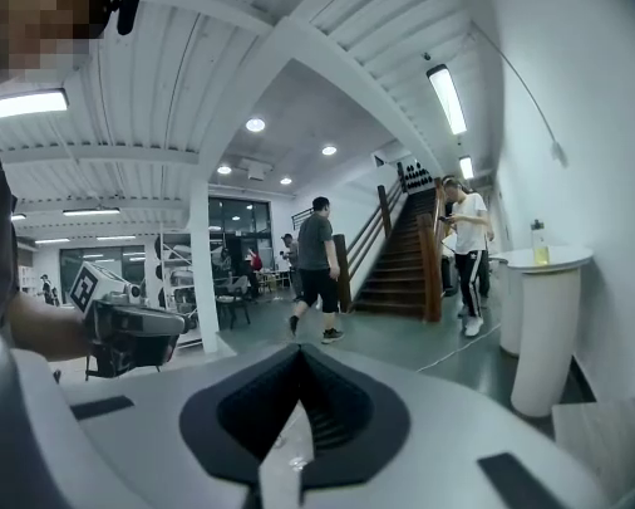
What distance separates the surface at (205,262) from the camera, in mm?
2499 mm
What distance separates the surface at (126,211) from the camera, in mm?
3239 mm
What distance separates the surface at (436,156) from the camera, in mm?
3063 mm
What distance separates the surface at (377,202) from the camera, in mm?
4452 mm
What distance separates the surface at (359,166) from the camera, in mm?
6671 mm
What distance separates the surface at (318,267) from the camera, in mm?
1987 mm
